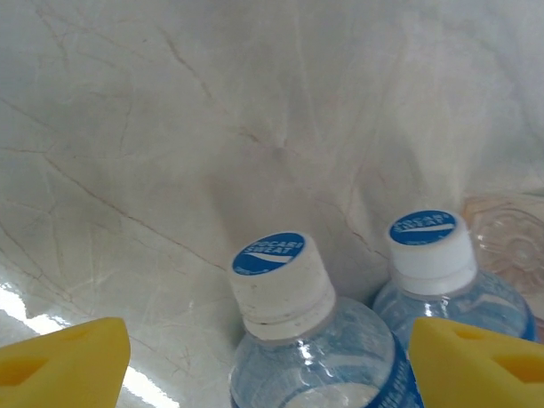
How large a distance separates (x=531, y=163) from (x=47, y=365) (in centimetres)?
25.0

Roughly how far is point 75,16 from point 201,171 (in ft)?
0.195

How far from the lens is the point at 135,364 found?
0.425 feet

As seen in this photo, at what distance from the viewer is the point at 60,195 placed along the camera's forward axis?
10.8 centimetres

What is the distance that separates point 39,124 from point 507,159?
224 mm

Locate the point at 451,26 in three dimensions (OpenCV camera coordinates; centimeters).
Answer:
(8.3, -8.2, 16.1)

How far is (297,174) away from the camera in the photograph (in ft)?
0.468

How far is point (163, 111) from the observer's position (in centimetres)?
11.6

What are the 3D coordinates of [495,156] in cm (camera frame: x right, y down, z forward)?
(12.4, -2.6, 19.3)

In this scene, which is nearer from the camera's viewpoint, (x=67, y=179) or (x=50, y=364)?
(x=50, y=364)

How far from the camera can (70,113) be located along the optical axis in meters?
0.105

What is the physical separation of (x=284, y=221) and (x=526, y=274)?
0.122 m

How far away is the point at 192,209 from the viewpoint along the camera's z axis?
0.127 m

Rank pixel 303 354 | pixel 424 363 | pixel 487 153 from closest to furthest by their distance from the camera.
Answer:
pixel 424 363 → pixel 303 354 → pixel 487 153

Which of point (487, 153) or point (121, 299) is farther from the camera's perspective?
point (487, 153)

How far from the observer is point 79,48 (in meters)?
0.102

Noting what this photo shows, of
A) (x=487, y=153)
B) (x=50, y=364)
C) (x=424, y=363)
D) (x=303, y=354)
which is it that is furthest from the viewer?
(x=487, y=153)

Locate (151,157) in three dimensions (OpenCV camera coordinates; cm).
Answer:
(-4.1, -1.6, 11.7)

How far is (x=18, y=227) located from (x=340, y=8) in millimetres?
137

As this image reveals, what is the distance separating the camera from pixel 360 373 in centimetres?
10.3

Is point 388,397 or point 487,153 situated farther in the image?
point 487,153

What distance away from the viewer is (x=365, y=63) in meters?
0.145

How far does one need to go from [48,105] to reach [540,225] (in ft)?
0.657
